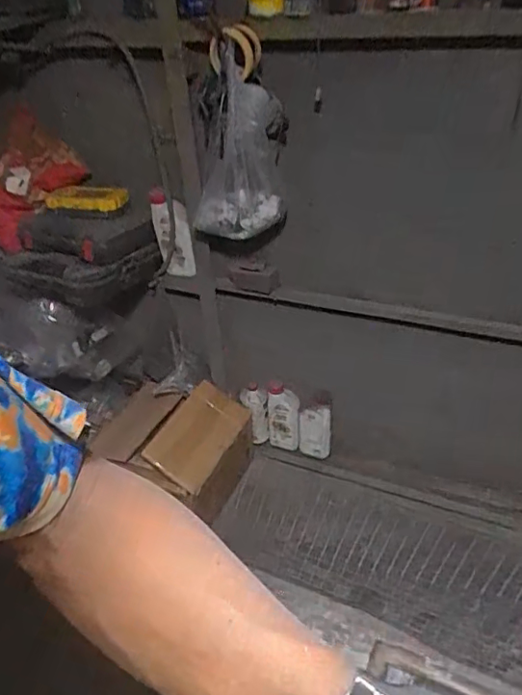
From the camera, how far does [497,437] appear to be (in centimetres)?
146.3

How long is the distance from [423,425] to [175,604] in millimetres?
1378

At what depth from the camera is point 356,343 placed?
4.783ft

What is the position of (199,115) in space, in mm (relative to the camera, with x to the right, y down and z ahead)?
(-139, -527, 1241)

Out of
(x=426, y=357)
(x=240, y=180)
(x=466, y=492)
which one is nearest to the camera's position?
(x=240, y=180)

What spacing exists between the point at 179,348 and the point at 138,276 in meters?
0.245

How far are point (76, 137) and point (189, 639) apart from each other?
1474 millimetres

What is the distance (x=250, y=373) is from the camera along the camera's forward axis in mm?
1692

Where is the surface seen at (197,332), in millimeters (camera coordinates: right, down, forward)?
(-191, -45, 1655)

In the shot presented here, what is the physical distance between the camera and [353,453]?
1691 mm

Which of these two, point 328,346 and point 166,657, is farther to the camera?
point 328,346

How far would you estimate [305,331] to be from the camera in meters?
1.502

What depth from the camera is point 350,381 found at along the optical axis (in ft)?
5.149

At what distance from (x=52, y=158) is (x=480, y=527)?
5.112ft

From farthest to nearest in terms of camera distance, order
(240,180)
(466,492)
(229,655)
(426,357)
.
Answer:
(466,492)
(426,357)
(240,180)
(229,655)

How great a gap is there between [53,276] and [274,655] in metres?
1.256

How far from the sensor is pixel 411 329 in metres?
1.327

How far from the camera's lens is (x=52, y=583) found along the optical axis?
12.00 inches

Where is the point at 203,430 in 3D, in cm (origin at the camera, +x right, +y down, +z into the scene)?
(-17.0, 24.8, 162.1)

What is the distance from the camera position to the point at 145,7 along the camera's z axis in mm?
1213

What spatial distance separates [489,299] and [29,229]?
1.157 metres

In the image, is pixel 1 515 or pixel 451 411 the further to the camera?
pixel 451 411

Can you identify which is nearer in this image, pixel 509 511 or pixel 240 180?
pixel 240 180
